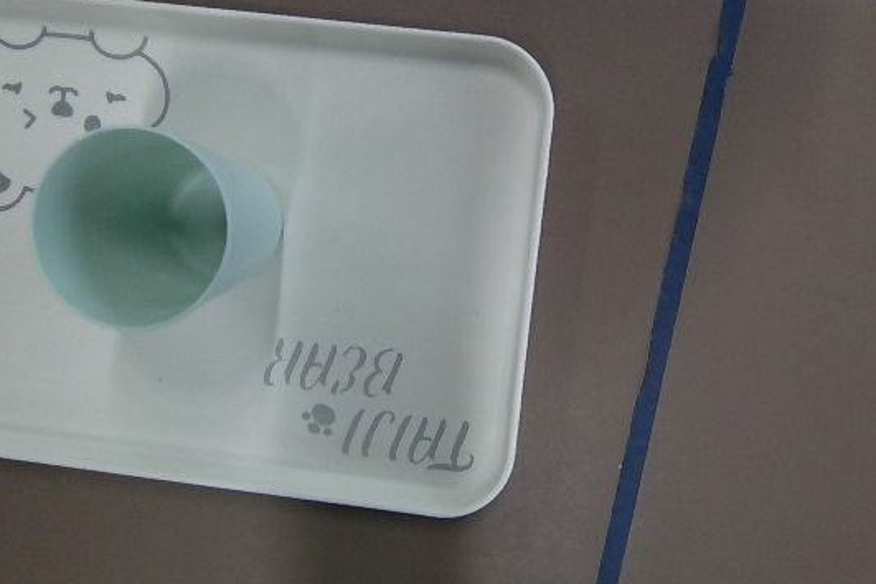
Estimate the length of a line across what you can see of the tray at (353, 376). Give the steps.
Actual span ≈ 22.3 cm
Edges: (225, 486), (272, 15)
Apparent span = √((272 − 225)² + (486 − 15)²) = 473 px
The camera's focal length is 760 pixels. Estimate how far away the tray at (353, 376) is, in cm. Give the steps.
Distance = focal length × actual span / apparent span = 760 × 22.3 / 473 = 35.8 cm
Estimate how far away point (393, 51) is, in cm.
35.2
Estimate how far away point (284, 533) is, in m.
0.37
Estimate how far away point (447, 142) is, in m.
0.35
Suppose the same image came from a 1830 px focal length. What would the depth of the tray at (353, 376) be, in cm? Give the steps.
Distance = focal length × actual span / apparent span = 1830 × 22.3 / 473 = 86.3 cm
